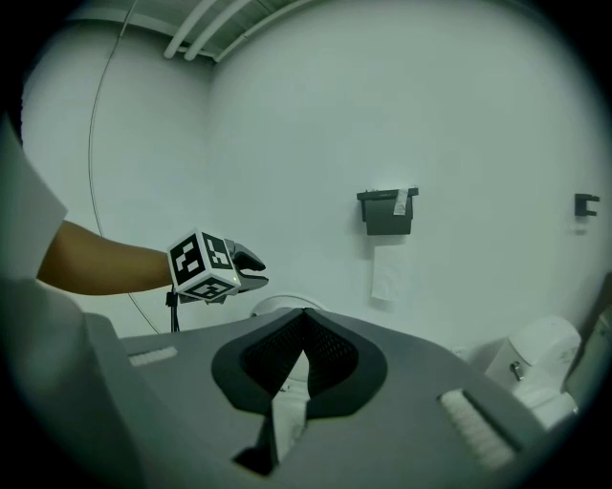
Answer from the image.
- Work out how far the spot at column 370, row 209 is from the camera's viewpoint.
- about 39.2cm
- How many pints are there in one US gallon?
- There are 8 US pints in one US gallon.
- how far away is the spot at column 305, row 174 from the camera in this shot
- about 56.2cm
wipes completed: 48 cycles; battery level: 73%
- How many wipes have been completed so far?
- 48 cycles of wiping have been completed.
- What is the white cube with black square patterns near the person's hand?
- It is a cube covered in black-and-white fiducial markers, the kind used for tracking.
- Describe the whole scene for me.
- This is a wide-angle view of a room with plain pale walls that looks like a restroom. An arm with a cube of printed markers at the wrist reaches in from the left, and a dark holder with white paper hanging below it is mounted on the wall. White fixtures are visible at the lower right, and a grey gripper body fills the bottom of the view.
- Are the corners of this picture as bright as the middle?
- No, the corners fade to black around the rounded wide-angle view.
